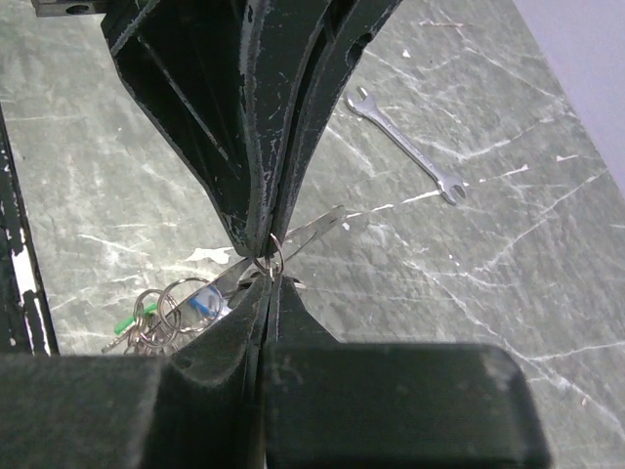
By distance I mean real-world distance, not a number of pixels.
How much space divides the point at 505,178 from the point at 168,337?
427 mm

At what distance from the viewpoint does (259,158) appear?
115 millimetres

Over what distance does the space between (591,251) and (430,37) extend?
33.9 centimetres

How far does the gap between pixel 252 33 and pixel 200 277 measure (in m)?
0.274

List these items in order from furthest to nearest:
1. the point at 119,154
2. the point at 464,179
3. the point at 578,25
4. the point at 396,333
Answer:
the point at 578,25 > the point at 464,179 > the point at 396,333 > the point at 119,154

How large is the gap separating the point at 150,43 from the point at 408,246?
0.352 metres

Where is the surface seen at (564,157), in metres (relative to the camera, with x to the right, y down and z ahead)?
(0.341, -0.104, 0.586)

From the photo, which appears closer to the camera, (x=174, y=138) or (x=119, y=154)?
(x=174, y=138)

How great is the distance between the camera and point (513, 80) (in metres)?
0.597

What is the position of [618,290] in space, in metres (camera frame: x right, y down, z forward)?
(0.378, 0.069, 0.538)

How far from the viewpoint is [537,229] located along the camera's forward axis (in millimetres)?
515

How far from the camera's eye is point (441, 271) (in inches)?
17.14

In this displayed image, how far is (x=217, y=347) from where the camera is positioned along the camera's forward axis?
0.083 m

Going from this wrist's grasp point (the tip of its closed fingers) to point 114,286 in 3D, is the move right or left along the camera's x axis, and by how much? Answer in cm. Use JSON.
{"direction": "left", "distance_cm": 13.4}

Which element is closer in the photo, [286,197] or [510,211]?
[286,197]

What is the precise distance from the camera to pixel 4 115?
31.4 centimetres

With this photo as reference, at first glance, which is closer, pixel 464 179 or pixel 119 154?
pixel 119 154

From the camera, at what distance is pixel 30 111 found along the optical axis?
1.061 ft

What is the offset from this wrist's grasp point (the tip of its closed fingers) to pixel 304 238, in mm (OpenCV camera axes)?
(5, -14, 229)

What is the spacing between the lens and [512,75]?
60.1 cm

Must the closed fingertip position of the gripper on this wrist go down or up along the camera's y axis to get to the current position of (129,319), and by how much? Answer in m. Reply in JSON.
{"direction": "down", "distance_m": 0.044}

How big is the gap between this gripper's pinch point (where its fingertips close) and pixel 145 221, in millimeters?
221

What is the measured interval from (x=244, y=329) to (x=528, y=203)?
515 mm

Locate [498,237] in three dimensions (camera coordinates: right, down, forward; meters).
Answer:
(0.208, 0.004, 0.484)

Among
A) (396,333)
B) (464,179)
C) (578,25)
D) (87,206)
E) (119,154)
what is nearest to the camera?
(87,206)

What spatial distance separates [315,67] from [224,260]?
0.263m

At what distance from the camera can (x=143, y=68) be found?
0.411 feet
